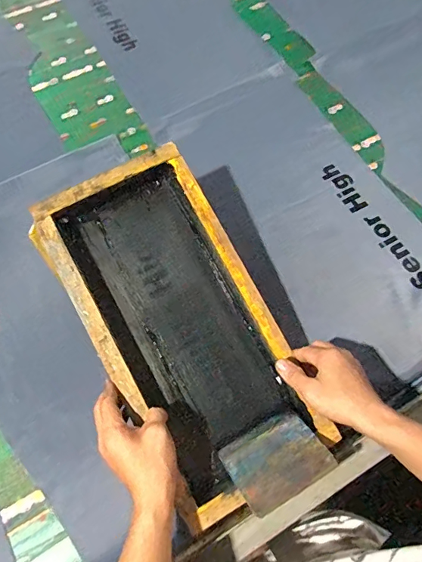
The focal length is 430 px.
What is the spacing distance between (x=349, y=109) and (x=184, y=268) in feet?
1.771

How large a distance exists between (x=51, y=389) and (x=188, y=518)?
0.879ft

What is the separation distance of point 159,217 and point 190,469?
0.336 metres

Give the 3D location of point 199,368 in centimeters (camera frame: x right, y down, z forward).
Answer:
(-1.6, 11.6, 57.4)

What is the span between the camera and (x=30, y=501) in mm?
556

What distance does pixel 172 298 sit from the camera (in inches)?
23.26

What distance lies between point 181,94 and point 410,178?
0.617m

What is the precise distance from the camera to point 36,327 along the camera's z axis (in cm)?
65.8

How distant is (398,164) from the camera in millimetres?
1101

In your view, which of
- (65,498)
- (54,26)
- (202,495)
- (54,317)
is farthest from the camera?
(54,26)

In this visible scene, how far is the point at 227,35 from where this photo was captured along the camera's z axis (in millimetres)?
936

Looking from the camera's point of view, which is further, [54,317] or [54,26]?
[54,26]

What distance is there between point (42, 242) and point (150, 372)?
8.50 inches

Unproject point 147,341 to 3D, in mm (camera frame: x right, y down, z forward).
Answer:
(-84, 81, 573)

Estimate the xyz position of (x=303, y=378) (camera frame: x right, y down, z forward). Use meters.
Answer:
(0.106, 0.112, 0.492)

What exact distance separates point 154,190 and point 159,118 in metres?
0.303

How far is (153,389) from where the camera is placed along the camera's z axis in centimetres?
55.8

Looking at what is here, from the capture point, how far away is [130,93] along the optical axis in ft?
2.920

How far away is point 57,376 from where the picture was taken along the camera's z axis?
0.631m

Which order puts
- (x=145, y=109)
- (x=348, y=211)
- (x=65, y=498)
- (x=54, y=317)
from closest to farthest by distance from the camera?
(x=65, y=498) → (x=54, y=317) → (x=348, y=211) → (x=145, y=109)

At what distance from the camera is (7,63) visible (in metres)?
0.908

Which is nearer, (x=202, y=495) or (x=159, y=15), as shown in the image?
(x=202, y=495)

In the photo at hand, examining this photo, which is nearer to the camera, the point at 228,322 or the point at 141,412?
the point at 141,412
